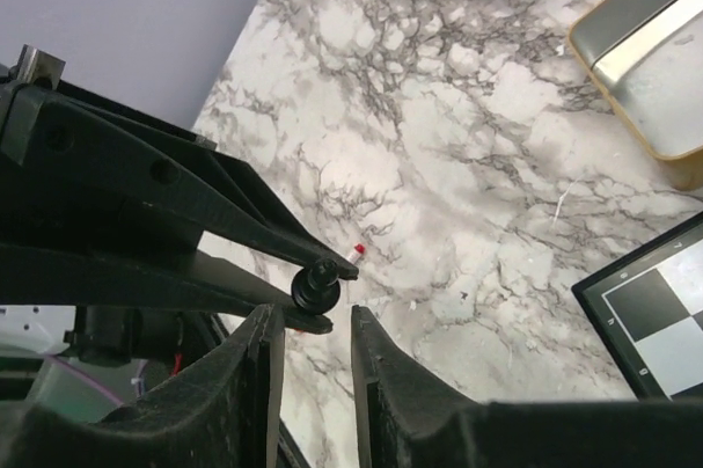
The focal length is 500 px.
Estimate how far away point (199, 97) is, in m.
0.775
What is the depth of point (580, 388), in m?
0.313
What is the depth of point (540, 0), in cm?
39.0
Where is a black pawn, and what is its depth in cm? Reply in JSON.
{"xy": [315, 287], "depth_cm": 18.9}
